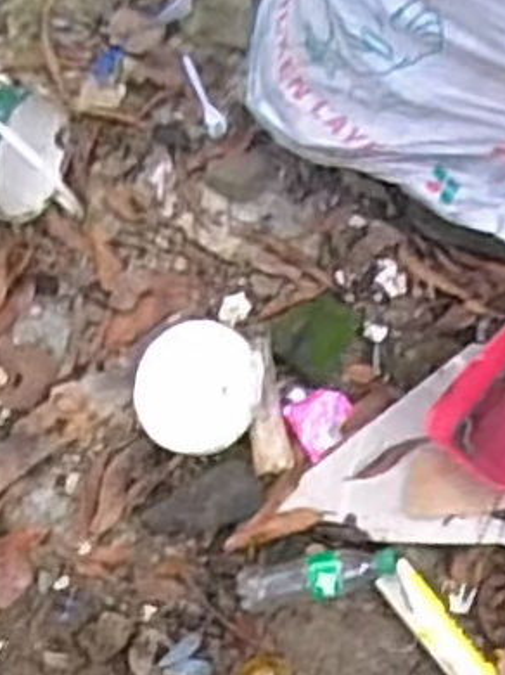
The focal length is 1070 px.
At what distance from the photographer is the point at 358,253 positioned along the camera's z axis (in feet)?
4.83

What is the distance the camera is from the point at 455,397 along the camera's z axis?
1326 mm

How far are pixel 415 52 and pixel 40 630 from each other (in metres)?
0.84

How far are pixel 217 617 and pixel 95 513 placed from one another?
0.21 m

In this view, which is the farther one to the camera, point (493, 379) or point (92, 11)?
point (92, 11)

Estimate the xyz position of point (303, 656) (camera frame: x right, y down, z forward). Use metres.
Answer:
(0.063, 0.395, 1.322)

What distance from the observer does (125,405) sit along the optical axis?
4.746 ft

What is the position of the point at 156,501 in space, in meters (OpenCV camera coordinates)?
(-0.123, 0.212, 1.412)

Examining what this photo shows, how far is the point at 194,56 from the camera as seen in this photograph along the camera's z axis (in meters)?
1.55

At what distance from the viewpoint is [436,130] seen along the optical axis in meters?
1.22

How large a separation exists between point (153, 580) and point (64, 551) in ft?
0.39

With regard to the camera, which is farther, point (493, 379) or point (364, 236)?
point (364, 236)

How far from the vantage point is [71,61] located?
1550 mm

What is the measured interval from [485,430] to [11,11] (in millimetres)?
889

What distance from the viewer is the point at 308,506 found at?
4.448 feet

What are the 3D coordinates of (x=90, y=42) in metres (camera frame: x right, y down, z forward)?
(-0.224, -0.415, 1.560)

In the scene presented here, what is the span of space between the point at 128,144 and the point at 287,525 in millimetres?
575

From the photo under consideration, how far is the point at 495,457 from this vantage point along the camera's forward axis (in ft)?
4.27

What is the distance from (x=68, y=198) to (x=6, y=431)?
0.32 meters

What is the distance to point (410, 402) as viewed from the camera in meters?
1.38
